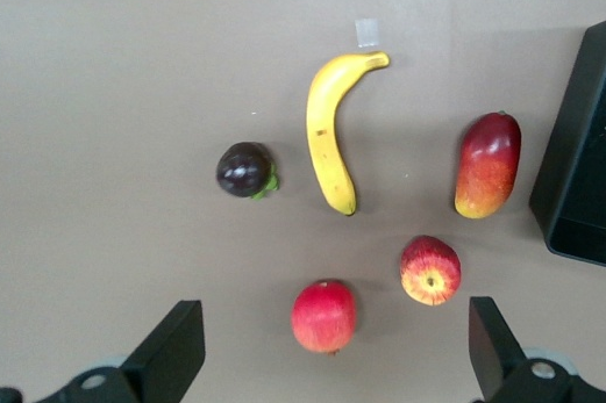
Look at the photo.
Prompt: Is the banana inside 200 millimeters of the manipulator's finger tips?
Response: no

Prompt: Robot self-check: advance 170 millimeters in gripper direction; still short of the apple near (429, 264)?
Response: yes

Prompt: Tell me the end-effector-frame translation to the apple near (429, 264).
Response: right: 77 millimeters, down: 101 millimeters and forward: 314 millimeters

